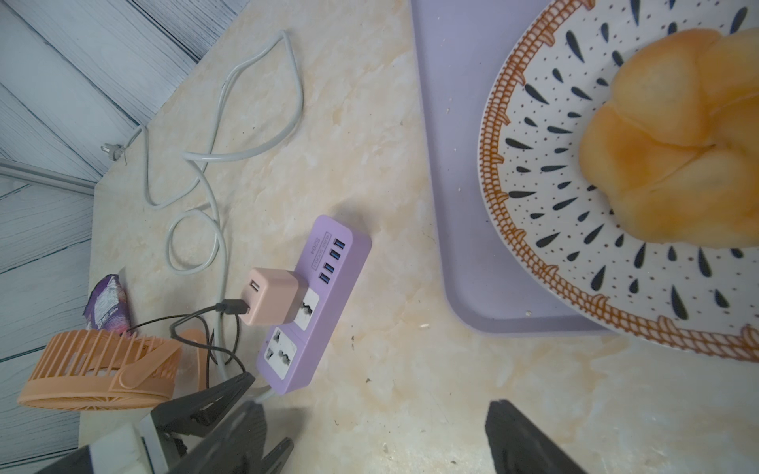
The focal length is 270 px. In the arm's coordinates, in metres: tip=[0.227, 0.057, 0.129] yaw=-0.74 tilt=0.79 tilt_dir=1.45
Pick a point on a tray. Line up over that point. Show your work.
Tray: pixel (452, 205)
Where the gripper would land: (460, 344)
Error right in the image ≈ -0.001 m
Error up in the image ≈ 0.099 m
Image right, in the arm's axes = (cos(yaw), sin(yaw)) = (cos(-0.74), sin(-0.74)) = (0.738, -0.674)
Image up, in the arm's axes = (-sin(yaw), cos(yaw)) = (0.674, 0.738)
Move = error right × image right + error up × image up = -0.001 × (0.738, -0.674) + 0.099 × (0.674, 0.738) = (0.066, 0.074) m
Goal = tip + move = (0.227, 0.057) + (0.066, 0.074) = (0.293, 0.131) m
Length of the move = √(0.066² + 0.074²) = 0.099 m
Lined up already (within 0.02 m)? 0.099 ≥ 0.02, so no
